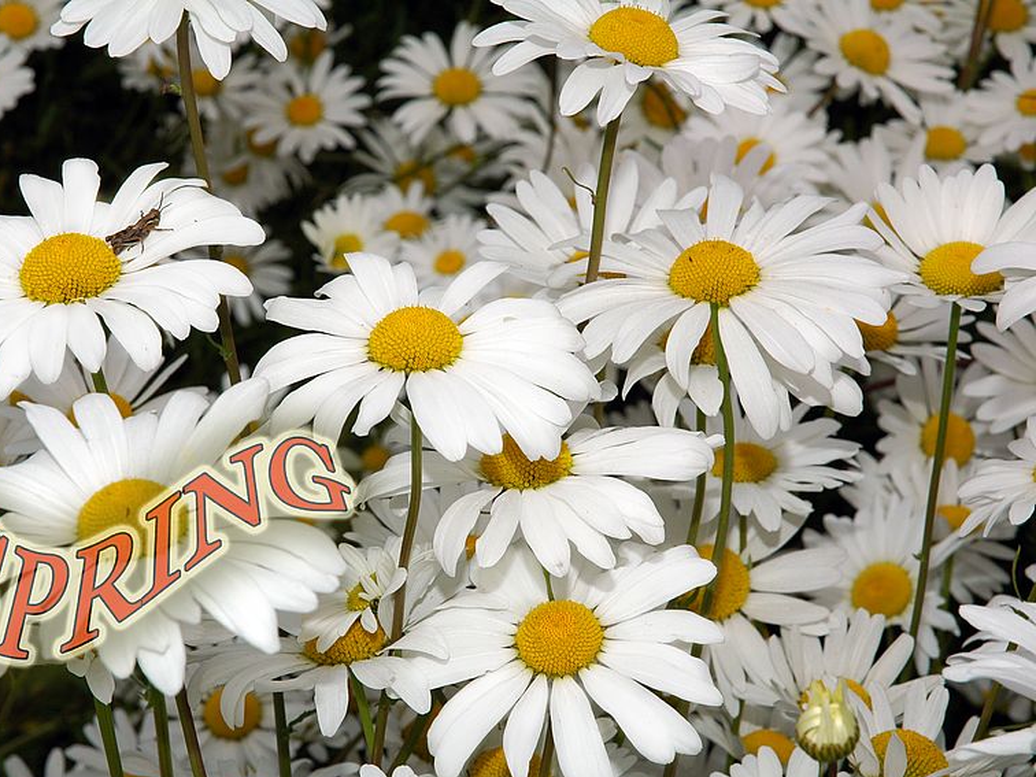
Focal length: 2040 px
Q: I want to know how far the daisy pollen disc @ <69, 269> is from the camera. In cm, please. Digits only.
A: 32.5
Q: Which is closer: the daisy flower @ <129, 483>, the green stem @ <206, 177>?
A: daisy flower
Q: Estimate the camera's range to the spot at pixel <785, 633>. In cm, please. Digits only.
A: 39.6
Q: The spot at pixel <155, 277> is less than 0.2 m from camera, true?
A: No
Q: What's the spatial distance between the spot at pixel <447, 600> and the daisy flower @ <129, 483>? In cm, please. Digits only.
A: 6.5
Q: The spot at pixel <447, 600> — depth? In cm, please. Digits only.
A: 34.3
